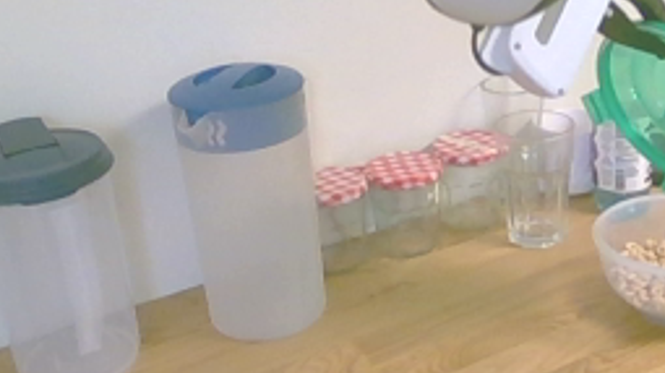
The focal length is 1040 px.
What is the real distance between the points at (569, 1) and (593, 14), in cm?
2.6
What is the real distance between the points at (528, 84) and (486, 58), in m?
0.042
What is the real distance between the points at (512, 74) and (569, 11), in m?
0.064
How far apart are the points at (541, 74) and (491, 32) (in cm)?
5.0
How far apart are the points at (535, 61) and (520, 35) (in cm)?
2.5
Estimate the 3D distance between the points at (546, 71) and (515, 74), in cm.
2.4
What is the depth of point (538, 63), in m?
0.774
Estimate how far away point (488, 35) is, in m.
0.763
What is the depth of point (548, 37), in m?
0.774
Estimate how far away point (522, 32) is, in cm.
76.1
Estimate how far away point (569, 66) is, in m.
0.790
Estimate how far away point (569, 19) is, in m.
0.781
